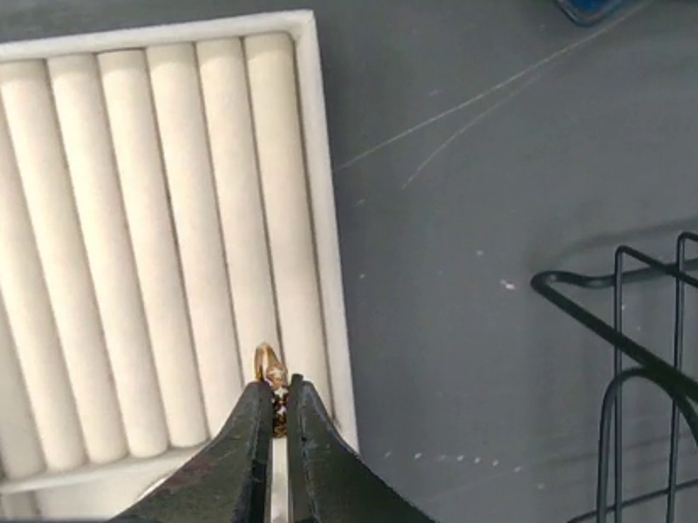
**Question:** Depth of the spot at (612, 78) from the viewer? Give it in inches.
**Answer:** 10.3 inches

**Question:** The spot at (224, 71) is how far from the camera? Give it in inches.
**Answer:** 8.3 inches

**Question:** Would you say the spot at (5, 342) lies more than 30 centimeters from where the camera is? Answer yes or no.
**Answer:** No

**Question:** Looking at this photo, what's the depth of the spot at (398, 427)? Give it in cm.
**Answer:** 27.5 centimeters

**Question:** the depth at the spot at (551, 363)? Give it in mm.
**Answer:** 285 millimeters

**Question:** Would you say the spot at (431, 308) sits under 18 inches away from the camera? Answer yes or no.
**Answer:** Yes

